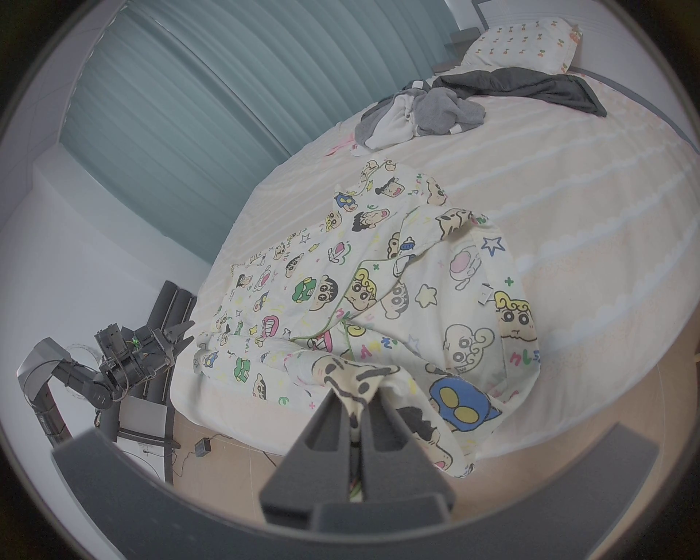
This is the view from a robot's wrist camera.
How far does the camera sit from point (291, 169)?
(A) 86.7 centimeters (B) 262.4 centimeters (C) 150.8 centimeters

(A)

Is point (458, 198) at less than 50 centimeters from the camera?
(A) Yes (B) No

(A)

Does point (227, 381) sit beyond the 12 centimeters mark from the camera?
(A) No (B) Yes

(B)

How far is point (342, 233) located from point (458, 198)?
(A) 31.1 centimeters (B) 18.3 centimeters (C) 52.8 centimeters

(B)

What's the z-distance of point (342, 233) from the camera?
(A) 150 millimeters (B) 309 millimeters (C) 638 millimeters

(B)

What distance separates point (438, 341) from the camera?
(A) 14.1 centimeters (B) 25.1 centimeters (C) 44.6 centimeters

(A)

